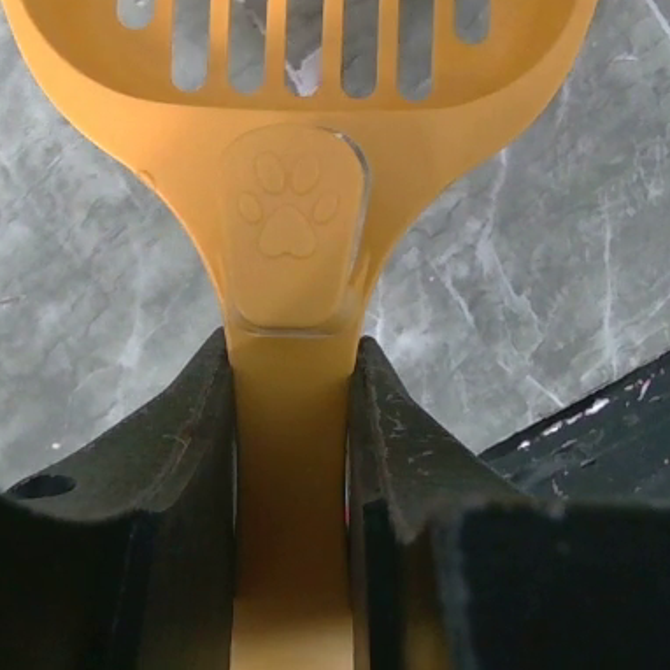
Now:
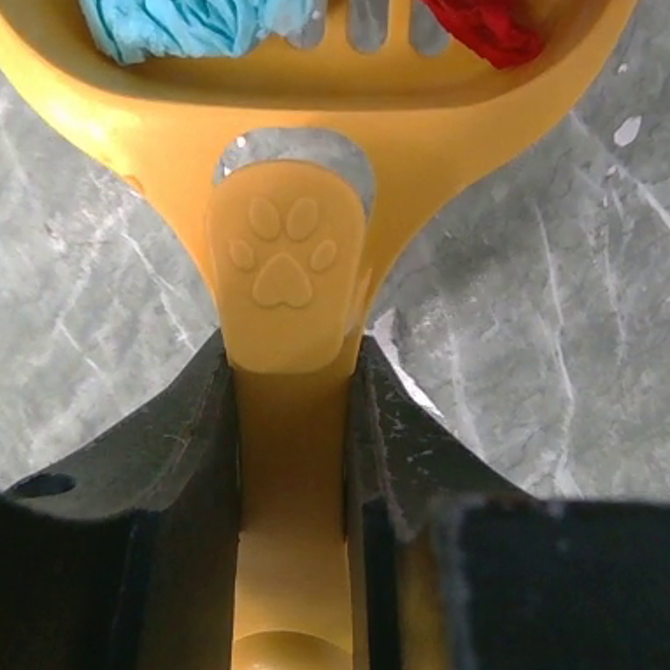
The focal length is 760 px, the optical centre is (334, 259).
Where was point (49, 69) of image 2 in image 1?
moved
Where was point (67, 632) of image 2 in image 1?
on the gripper
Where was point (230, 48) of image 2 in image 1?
out of view
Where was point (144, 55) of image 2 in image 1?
out of view
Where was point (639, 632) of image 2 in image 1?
on the gripper
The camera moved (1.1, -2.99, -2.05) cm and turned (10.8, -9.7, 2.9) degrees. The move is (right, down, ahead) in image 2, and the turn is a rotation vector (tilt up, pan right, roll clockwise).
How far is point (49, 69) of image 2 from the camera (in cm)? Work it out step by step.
In image 1: it moved, so can't triangulate
Depth by eye ≈ 10.6 cm
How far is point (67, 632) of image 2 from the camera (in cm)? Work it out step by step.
In image 1: it moves with the camera, so can't triangulate
Depth by eye ≈ 5.4 cm
